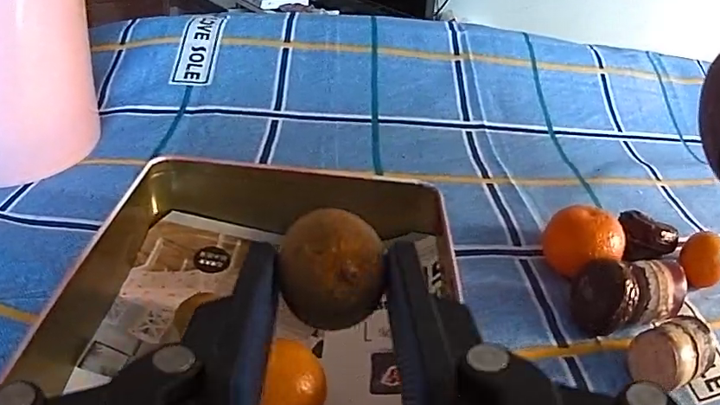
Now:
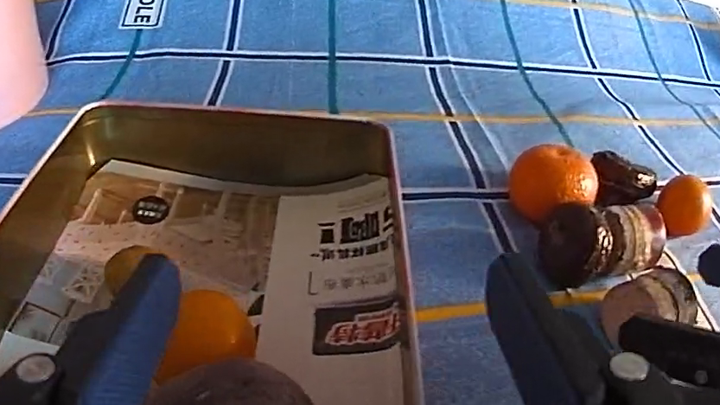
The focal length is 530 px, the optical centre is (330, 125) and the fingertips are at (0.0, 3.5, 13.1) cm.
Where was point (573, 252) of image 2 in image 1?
[602, 304]
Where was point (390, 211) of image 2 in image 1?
[438, 266]
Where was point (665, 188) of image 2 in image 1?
[686, 244]
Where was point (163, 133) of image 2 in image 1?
[225, 188]
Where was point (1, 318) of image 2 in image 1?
[72, 354]
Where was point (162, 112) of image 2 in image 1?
[226, 168]
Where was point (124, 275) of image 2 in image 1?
[194, 312]
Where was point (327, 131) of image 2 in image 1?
[381, 193]
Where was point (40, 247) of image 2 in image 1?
[107, 290]
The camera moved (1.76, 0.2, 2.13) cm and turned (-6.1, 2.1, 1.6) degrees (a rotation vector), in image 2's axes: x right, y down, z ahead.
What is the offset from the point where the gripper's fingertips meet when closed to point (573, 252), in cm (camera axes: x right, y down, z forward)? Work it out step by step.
Match in image 1: (602, 304)
Lens distortion: too large to triangulate
Depth by eye ≈ 20.5 cm
Right of the camera ≈ 10.4 cm
Down from the camera ≈ 5.4 cm
Offset = (right, down, depth) − fingertips = (10.4, 5.4, 20.5) − (0.0, 3.5, 13.1) = (10.4, 1.9, 7.4) cm
If I closed now, would that point be between the fingertips? no
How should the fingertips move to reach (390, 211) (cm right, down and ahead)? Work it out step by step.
Match in image 1: (438, 266)
Lens distortion: too large to triangulate
Depth by eye ≈ 23.2 cm
Right of the camera = (x − centre x) × depth ÷ focal length = (390 − 330) × 23.2 ÷ 530 = 2.6 cm
Down from the camera = (y − centre y) × depth ÷ focal length = (211 − 125) × 23.2 ÷ 530 = 3.8 cm
Offset = (right, down, depth) − fingertips = (2.6, 3.8, 23.2) − (0.0, 3.5, 13.1) = (2.6, 0.3, 10.1) cm
If I closed now, would that point be between the fingertips? no
